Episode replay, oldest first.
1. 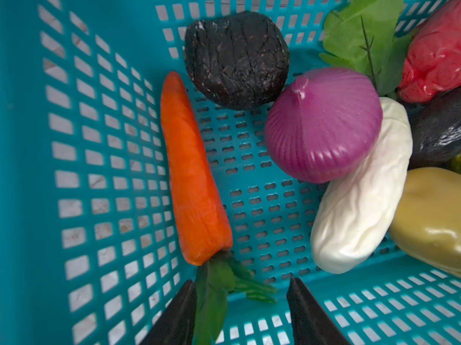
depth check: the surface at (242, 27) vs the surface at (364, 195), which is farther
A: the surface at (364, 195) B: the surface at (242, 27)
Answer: B
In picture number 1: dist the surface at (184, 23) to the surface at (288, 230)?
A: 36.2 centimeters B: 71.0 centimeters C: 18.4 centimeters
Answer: C
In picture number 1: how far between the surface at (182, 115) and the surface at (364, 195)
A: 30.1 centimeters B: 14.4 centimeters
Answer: B
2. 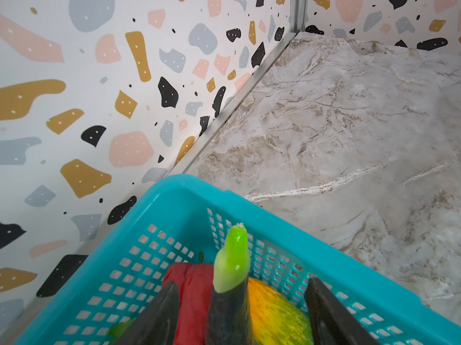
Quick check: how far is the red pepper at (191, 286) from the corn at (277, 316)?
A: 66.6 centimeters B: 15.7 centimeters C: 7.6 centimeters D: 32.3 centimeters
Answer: C
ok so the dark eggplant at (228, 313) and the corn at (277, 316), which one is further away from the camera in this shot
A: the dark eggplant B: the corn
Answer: B
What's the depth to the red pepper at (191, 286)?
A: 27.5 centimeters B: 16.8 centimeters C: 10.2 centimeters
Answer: B
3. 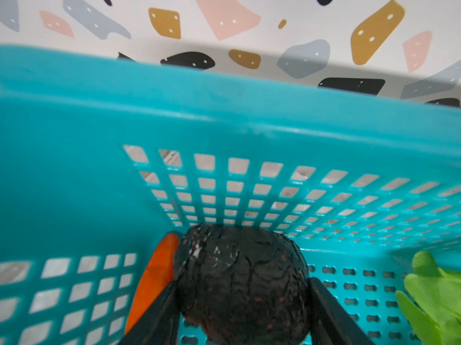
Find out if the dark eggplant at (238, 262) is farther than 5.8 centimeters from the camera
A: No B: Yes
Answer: B
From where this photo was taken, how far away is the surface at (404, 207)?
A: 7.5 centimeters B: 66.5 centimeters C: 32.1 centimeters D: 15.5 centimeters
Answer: A
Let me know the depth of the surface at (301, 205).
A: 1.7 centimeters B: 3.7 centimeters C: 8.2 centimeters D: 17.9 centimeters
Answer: C
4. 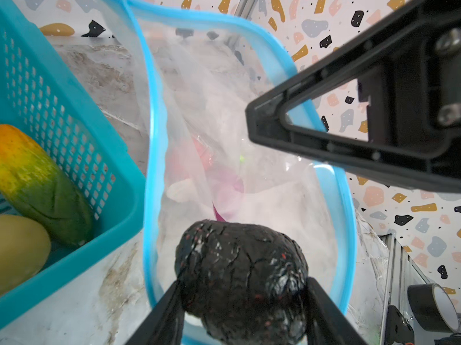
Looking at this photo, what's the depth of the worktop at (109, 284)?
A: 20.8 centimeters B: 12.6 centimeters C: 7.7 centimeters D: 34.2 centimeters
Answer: A
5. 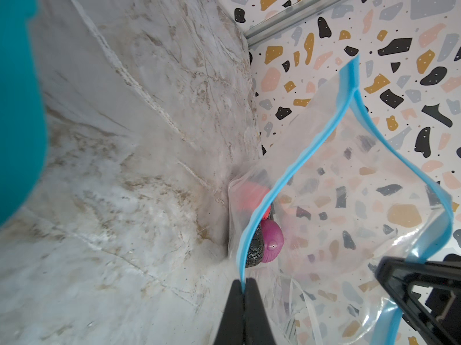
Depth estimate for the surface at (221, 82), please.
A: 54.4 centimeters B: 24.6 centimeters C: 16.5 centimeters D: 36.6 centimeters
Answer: D
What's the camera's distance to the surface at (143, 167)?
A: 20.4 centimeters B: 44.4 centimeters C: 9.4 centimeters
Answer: A
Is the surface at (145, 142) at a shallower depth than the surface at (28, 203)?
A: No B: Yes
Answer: A
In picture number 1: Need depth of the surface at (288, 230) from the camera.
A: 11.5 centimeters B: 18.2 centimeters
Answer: B
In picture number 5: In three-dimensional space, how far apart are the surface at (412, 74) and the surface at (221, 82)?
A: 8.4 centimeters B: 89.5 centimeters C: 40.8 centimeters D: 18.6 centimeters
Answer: C
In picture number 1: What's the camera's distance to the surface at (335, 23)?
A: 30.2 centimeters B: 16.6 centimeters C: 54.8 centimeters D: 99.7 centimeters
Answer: B
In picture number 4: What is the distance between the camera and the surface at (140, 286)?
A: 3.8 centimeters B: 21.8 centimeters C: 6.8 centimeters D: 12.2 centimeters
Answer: B
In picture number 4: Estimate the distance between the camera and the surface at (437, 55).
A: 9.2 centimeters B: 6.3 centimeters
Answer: B
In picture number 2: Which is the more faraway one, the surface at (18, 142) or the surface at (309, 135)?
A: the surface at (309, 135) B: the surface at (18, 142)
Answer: A
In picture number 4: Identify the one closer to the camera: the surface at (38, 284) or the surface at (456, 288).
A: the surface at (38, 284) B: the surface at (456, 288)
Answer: A
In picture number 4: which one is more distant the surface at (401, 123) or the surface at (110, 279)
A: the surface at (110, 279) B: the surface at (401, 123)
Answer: A
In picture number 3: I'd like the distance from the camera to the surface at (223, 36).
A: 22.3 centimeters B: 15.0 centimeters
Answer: B
